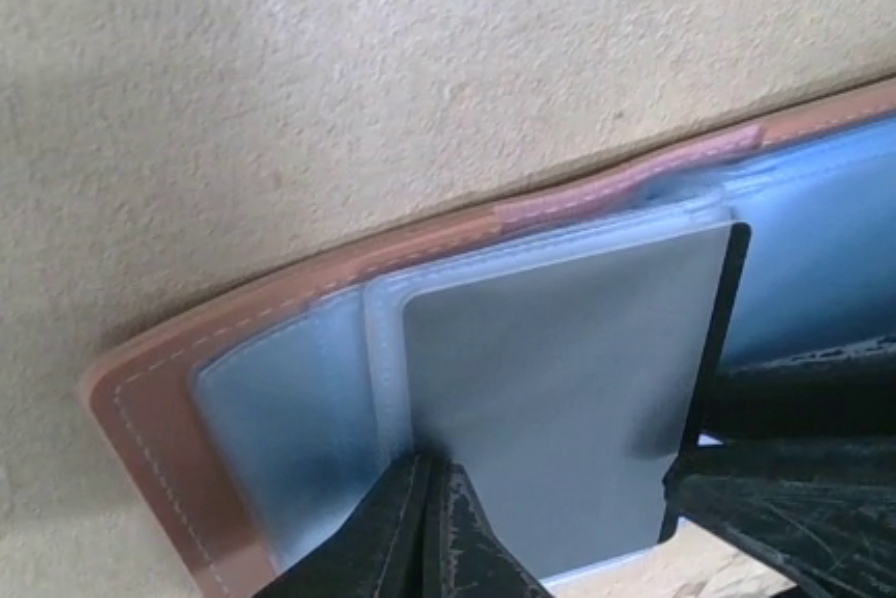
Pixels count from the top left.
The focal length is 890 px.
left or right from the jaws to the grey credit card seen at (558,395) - right
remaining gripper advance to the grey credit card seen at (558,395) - 0.01 m
